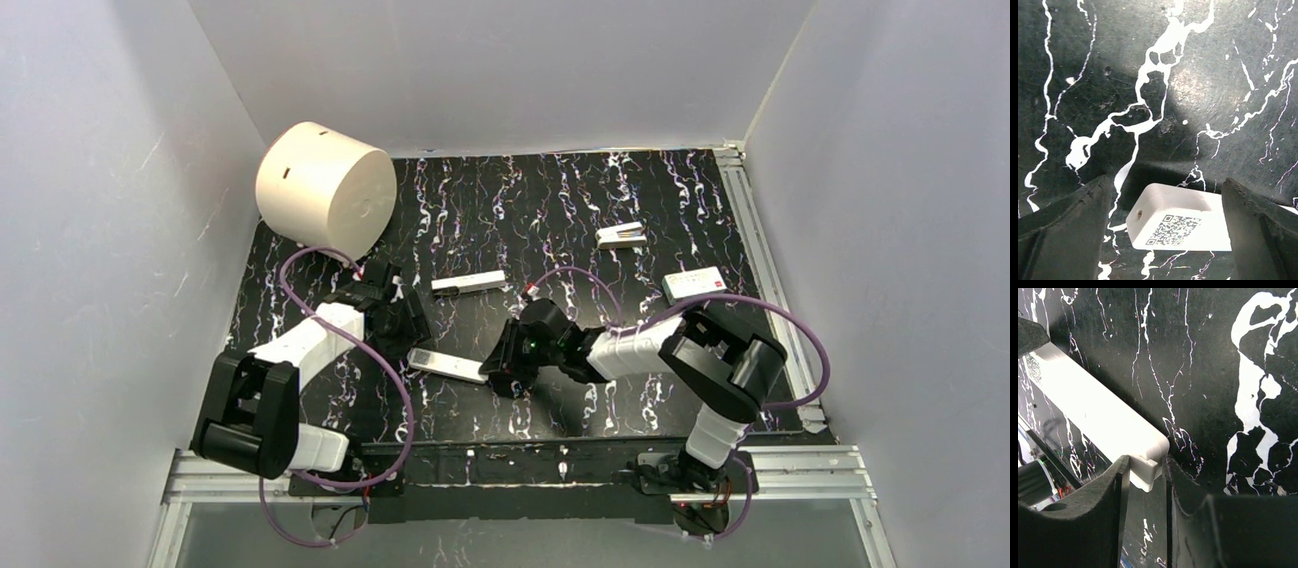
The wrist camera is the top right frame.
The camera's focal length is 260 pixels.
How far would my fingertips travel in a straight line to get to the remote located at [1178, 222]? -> About 25 mm straight-line.
